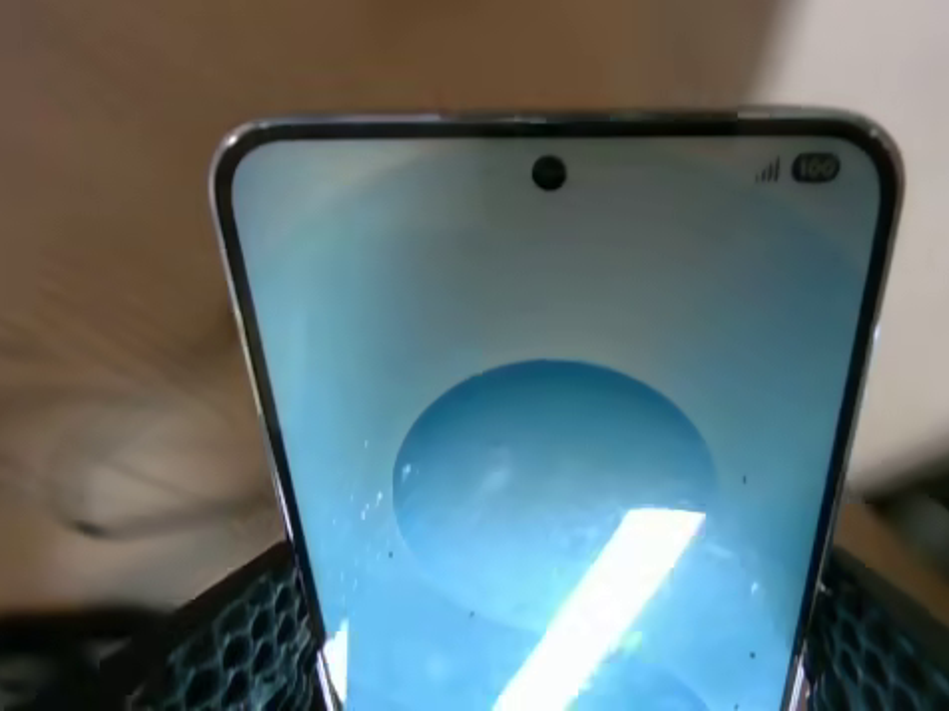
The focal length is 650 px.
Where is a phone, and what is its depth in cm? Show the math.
Location: (557, 295)
Edges: (261, 418), (853, 408)
Size in pixels = √((853 - 261)² + (418 - 408)²) = 592 px
Physical size ≈ 7.2 cm
Distance = focal length · physical size / size in pixels = 650 · 7.2 / 592 = 7.9 cm
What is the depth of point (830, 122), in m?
0.063
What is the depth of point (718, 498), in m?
0.081
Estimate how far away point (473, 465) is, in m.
0.081
